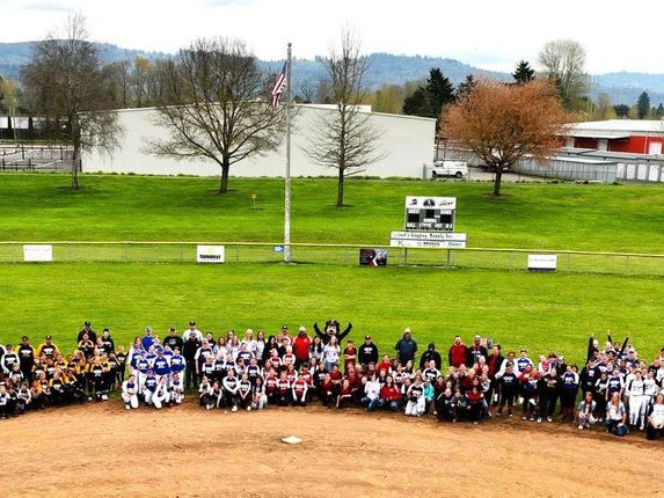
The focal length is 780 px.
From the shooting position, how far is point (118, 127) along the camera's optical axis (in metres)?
61.6

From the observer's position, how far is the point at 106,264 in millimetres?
31880

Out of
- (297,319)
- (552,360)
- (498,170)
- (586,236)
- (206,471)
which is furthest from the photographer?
(498,170)

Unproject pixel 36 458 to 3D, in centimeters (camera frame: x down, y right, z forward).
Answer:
(396, -559, 1430)

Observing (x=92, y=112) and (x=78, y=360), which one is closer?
(x=78, y=360)

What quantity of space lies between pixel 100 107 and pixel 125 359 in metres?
47.9

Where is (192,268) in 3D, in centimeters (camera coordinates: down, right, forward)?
(79, -576, 3167)

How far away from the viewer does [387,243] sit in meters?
41.0

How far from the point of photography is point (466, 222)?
47.1 m

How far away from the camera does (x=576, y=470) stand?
14.9 m

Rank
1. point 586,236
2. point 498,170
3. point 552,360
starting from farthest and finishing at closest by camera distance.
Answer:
point 498,170 → point 586,236 → point 552,360

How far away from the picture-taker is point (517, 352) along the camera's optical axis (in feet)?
70.3

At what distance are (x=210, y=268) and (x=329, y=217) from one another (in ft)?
56.5

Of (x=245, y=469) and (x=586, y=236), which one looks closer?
(x=245, y=469)

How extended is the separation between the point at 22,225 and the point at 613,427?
34.8 meters

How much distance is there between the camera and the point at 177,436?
52.0 feet

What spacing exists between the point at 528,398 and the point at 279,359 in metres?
5.80

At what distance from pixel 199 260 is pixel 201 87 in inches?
993

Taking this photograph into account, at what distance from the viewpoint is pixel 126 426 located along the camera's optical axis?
16328 mm

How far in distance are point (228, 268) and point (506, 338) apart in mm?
12981

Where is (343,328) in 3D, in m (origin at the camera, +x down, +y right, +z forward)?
(2.42, 0.32, 23.82)

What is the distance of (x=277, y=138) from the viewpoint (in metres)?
57.9

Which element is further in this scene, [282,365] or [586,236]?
[586,236]
